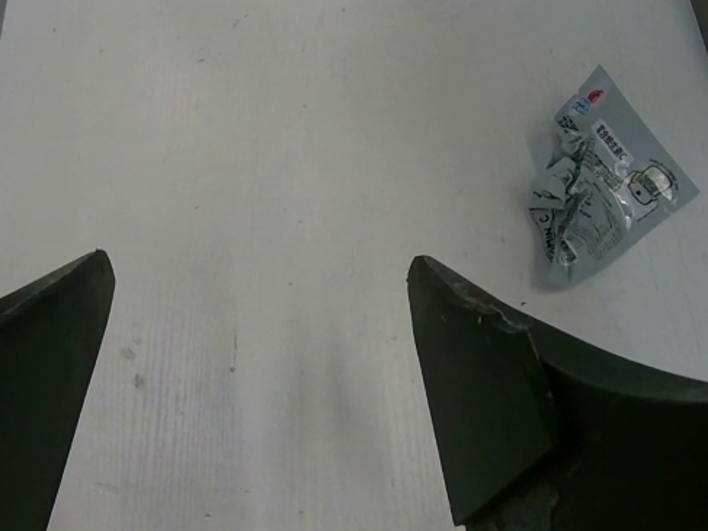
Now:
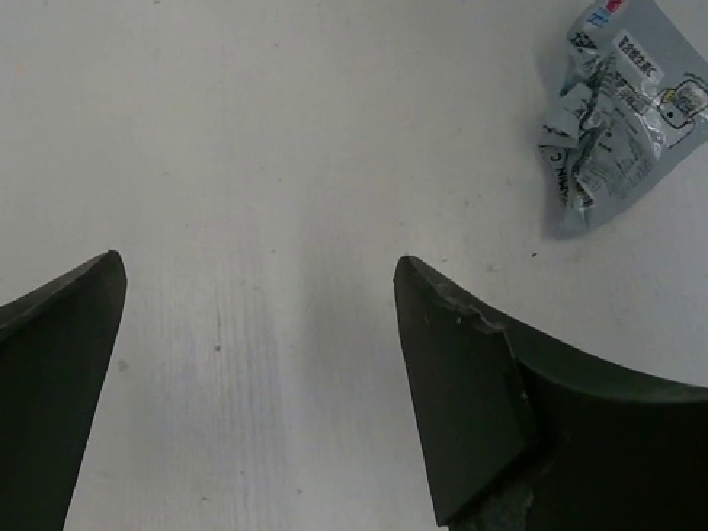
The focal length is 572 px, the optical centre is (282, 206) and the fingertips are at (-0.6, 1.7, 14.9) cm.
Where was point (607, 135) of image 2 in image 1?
[587, 203]
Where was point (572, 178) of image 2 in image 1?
[558, 236]
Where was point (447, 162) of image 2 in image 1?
[449, 217]
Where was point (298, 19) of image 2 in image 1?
[326, 87]
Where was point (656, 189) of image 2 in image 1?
[627, 255]
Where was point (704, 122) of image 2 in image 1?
[666, 202]
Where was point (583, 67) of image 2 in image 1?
[568, 144]
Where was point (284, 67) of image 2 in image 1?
[311, 125]
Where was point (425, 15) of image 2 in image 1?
[434, 94]
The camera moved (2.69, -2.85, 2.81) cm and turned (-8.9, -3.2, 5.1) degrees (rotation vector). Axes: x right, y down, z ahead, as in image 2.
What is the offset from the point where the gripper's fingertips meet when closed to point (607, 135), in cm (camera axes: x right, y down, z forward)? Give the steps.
In image 1: (587, 203)
Lens distortion: small
With the camera's turn undone = (587, 203) rotated by (8.9, 3.2, -5.1) degrees = (629, 82)
Parallax in y = 82 - 135 = -53 px
Pixels from centre = 82 - 206 = -124 px
Depth = (focal length · move down - pixels from centre · move ahead) / parallax = (572 · (-2.85) - (-124) · 2.81) / (-53) = (-1630.2 - (-348.44)) / (-53) = -1281.76 / (-53) = 24.2 cm
Right of the camera ≈ 13.9 cm
Down from the camera ≈ -3.1 cm
From the fingertips = (right, down, depth) - fingertips = (13.9, -3.1, 24.2) - (-0.6, 1.7, 14.9) = (14.5, -4.8, 9.3) cm
If I closed now, would that point be between the fingertips? no
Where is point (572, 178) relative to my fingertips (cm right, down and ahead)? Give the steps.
In image 1: (558, 236)
Lens distortion: small
With the camera's turn undone = (558, 236) rotated by (8.9, 3.2, -5.1) degrees = (598, 119)
Parallax in y = 119 - 178 = -59 px
Pixels from centre = 119 - 206 = -87 px
Depth = (focal length · move down - pixels from centre · move ahead) / parallax = (572 · (-2.85) - (-87) · 2.81) / (-59) = (-1630.2 - (-244.47)) / (-59) = -1385.73 / (-59) = 23.5 cm
Right of the camera = (x - centre x) · depth / focal length = (572 - 282) · 23.5 / 572 = 11.9 cm
Down from the camera = (y - centre y) · depth / focal length = (178 - 206) · 23.5 / 572 = -1.2 cm
From the fingertips = (right, down, depth) - fingertips = (11.9, -1.2, 23.5) - (-0.6, 1.7, 14.9) = (12.5, -2.9, 8.6) cm
If I closed now, would that point be between the fingertips? no
